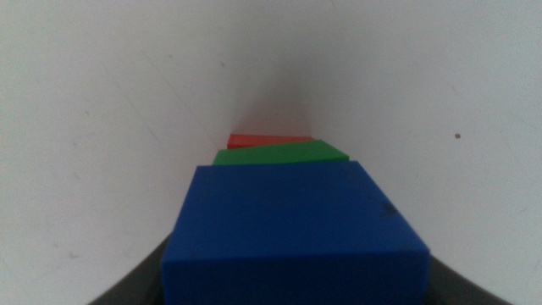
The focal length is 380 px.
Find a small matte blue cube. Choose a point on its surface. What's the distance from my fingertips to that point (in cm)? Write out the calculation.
Where the fingertips would meet: at (287, 246), depth ≈ 11.9 cm
Small matte blue cube: at (292, 235), depth ≈ 9.1 cm
Forward = object depth − fingertip depth = 9.1 − 11.9 = -2.8 cm
Right of the fingertips ≈ 0.0 cm
Down from the fingertips ≈ -0.9 cm
Distance = √(forward² + right² + down²) = √((-2.8)² + 0.0² + (-0.9)²) = 2.9 cm
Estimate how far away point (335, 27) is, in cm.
21.8
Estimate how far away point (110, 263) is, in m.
0.24
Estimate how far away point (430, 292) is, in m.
0.08
